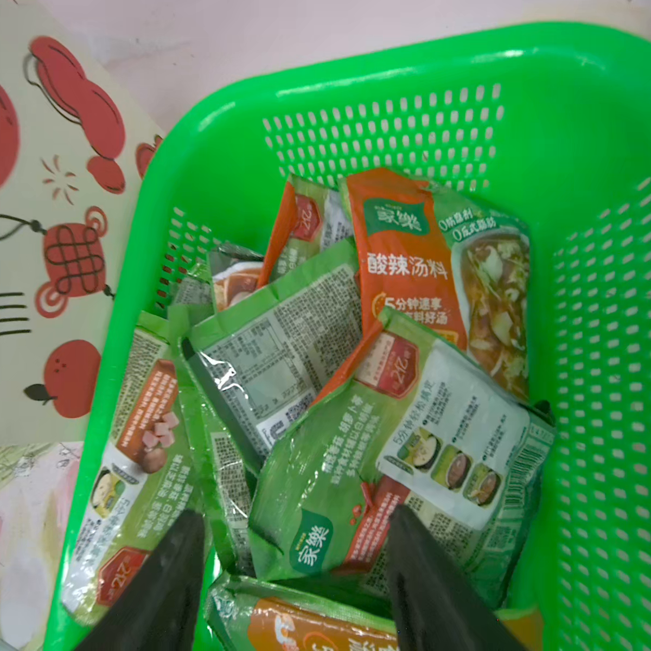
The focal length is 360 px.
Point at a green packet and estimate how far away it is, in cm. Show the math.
Pixel: (413, 432)
Edges: (363, 597), (447, 341)
Apparent size = sqrt((447 - 363)^2 + (597 - 341)^2) = 269 px
Physical size ≈ 11.7 cm
Depth = focal length * physical size / apparent size = 360 * 11.7 / 269 = 15.7 cm
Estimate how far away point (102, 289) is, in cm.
20.4
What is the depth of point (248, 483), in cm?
18.4
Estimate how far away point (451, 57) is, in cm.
17.6
